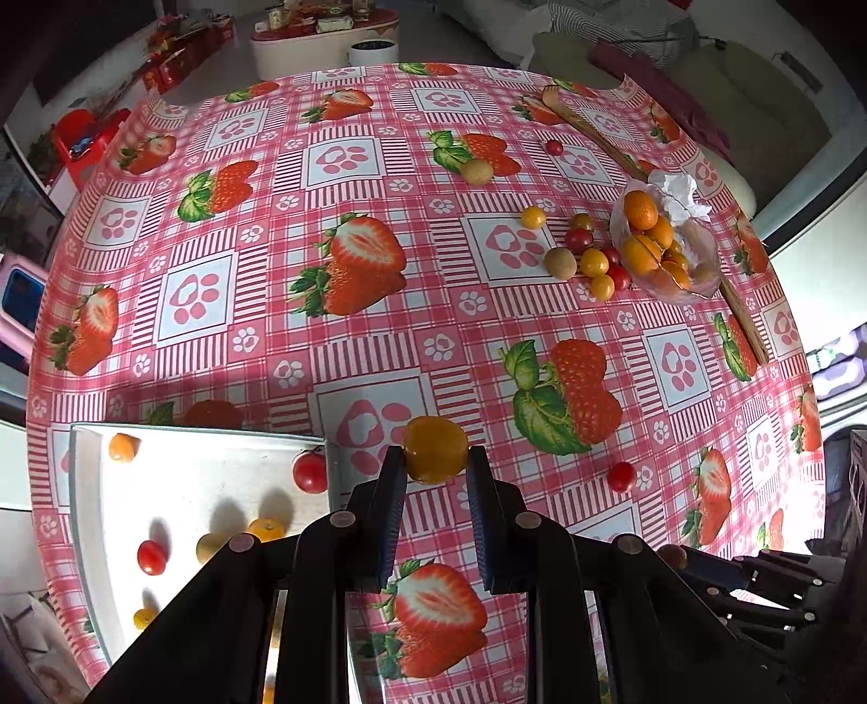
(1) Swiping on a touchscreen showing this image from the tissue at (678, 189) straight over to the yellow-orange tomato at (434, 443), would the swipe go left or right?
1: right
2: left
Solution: 2
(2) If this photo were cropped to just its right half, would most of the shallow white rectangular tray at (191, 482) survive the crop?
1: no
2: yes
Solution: 1
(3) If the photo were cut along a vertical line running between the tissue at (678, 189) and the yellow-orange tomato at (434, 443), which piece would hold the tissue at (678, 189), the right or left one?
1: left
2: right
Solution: 2
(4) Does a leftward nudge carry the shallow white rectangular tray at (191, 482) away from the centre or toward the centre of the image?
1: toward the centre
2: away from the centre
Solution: 2
